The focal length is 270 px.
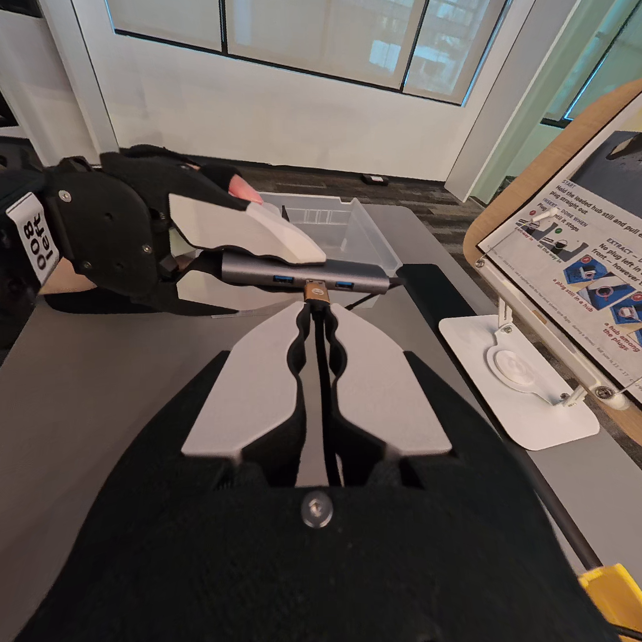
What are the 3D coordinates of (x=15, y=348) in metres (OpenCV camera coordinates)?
(-0.359, 0.033, 0.317)

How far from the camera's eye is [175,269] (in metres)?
0.176

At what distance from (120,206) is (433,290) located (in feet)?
1.703

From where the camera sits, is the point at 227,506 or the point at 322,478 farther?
the point at 322,478

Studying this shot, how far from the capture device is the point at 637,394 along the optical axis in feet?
0.774

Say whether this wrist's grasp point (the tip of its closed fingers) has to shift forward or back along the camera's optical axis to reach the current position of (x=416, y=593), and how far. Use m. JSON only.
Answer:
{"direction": "back", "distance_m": 0.105}

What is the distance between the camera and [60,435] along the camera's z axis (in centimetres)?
26.9

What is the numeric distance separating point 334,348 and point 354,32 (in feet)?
10.089

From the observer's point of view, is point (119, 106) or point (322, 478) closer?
point (322, 478)

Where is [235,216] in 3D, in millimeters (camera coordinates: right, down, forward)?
(-47, -58, 149)

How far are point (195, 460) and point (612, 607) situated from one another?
319 mm

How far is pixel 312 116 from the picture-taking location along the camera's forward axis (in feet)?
7.926

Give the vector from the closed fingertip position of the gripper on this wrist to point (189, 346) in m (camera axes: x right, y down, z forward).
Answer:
(-0.175, 0.040, 0.216)

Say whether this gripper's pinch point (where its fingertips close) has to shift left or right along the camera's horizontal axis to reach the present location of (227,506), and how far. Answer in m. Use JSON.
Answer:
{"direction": "left", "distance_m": 0.016}

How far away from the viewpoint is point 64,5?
1.591 meters

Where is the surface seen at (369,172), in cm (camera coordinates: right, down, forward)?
(53.0, -160.5, 291.5)

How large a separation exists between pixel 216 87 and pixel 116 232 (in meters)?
2.747

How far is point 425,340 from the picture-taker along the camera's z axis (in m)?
0.448

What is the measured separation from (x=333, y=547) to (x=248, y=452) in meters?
0.028

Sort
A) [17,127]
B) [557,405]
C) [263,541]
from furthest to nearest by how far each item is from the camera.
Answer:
[17,127], [557,405], [263,541]

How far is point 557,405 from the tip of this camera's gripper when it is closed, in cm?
44.2

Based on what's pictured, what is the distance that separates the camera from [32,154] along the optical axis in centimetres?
194.6

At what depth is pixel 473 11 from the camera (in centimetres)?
222.2

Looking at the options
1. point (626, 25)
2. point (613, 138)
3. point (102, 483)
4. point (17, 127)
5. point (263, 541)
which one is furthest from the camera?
point (626, 25)

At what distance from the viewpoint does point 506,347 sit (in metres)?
0.456

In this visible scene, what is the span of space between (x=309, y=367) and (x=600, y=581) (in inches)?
12.14

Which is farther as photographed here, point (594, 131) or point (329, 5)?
point (329, 5)
